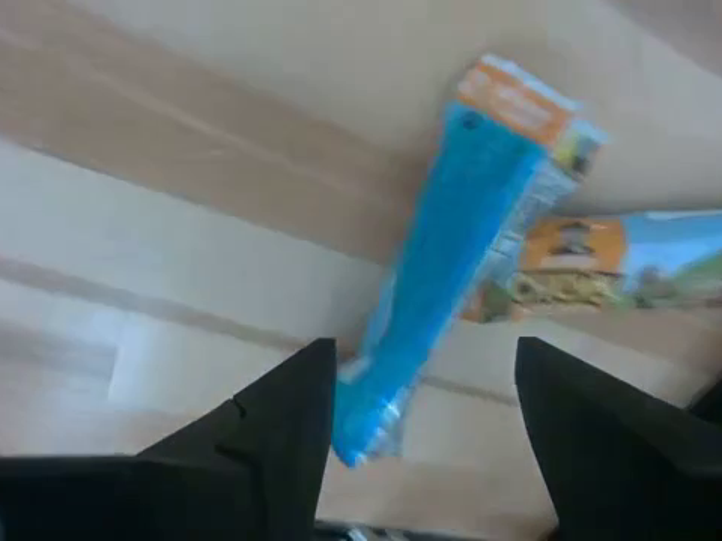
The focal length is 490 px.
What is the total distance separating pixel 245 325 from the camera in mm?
166

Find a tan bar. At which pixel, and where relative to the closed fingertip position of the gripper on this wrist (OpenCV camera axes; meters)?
[680, 257], offset (0.086, -0.023, 0.041)

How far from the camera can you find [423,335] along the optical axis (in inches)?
5.43

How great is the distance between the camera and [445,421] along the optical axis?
20.7 centimetres

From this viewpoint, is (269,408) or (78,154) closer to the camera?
(269,408)

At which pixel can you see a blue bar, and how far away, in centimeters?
(427,278), 13.3 centimeters

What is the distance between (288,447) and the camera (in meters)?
0.07

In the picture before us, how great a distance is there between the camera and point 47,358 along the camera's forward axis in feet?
0.55

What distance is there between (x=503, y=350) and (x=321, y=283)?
77mm

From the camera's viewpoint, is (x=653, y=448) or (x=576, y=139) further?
(x=576, y=139)

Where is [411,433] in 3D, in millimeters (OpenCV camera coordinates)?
(22, 70, 209)

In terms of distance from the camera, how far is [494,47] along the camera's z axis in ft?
0.39

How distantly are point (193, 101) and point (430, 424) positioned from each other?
0.15m

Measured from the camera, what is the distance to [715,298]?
0.525 feet

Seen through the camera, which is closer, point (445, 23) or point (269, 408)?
point (269, 408)

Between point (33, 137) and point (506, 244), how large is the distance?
128mm

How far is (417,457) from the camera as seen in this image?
0.719ft

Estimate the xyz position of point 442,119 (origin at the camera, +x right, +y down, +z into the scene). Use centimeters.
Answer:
(2.2, -4.0, 13.0)

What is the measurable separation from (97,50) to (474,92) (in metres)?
0.09
